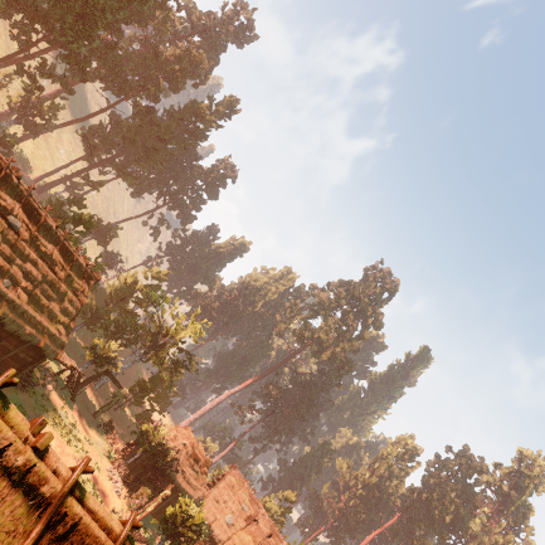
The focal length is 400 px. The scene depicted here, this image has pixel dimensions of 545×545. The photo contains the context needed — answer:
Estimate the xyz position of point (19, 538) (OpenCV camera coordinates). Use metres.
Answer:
(-4.23, 4.48, 7.19)

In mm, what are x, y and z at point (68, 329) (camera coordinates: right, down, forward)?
(-13676, 3809, 28398)

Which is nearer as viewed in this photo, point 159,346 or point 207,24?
point 159,346

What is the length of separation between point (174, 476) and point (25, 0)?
46543 millimetres

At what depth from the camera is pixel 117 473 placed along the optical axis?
35356 mm

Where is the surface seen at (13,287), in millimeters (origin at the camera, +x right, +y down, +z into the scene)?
(-14200, 809, 23330)

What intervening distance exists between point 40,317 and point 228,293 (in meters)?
54.8

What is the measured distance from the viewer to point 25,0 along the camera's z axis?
39.4m

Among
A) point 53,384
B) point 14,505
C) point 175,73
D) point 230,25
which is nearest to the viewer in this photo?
point 14,505

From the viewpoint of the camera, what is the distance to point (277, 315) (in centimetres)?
7974

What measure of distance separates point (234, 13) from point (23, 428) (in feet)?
239

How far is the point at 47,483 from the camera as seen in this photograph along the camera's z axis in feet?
24.9

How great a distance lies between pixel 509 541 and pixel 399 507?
728 inches

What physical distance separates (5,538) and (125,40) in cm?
6446

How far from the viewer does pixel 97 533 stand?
813 centimetres

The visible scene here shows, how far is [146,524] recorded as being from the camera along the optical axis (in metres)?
34.8

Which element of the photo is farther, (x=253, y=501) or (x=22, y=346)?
(x=253, y=501)

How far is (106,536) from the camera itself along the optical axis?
8.31m

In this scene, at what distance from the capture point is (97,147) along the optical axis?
63.9 meters

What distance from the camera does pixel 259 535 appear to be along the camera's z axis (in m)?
26.0

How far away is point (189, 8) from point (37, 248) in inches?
2257

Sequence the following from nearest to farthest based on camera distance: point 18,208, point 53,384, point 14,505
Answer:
1. point 14,505
2. point 18,208
3. point 53,384

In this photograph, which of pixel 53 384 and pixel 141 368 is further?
pixel 141 368
